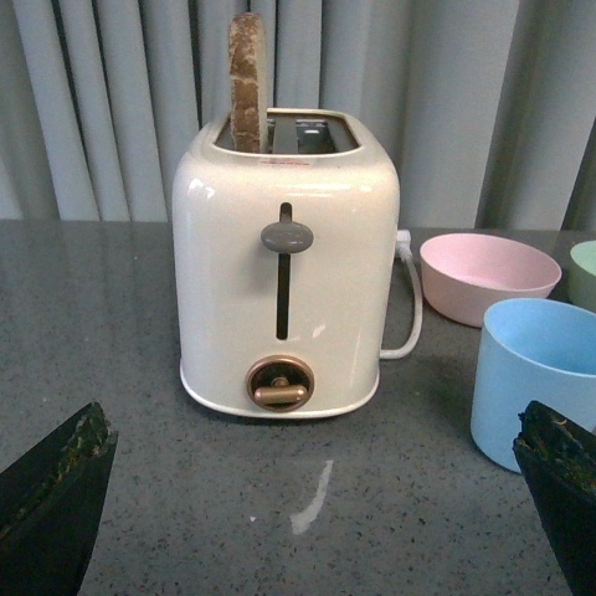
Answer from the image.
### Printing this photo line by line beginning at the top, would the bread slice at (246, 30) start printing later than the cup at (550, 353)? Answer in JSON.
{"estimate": "no"}

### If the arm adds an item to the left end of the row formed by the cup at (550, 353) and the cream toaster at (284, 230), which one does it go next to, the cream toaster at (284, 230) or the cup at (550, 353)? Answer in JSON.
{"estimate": "the cream toaster"}

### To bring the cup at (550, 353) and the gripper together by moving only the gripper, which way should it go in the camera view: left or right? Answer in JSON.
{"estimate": "right"}

